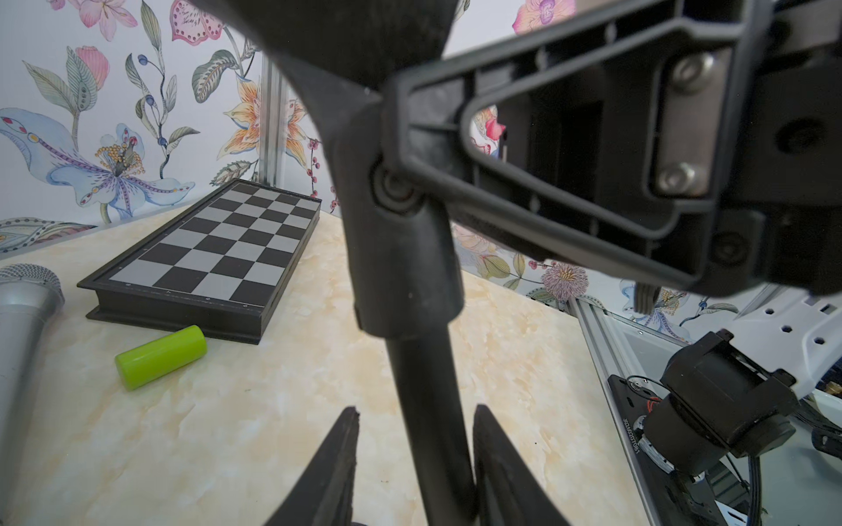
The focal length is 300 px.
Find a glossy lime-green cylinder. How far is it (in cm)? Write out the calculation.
Location: (156, 358)
Opposite edges: (155, 340), (169, 372)
Span in the image = sqrt((169 - 155)^2 + (372 - 340)^2) = 35 px
Actual span ≈ 2.9 cm
Distance = focal length * actual span / span in the image = 300 * 2.9 / 35 = 24.9 cm
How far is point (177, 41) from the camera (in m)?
0.436
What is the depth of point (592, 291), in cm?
62.4
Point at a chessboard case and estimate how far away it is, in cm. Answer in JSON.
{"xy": [226, 250], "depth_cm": 36.9}
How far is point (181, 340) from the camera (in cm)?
26.5
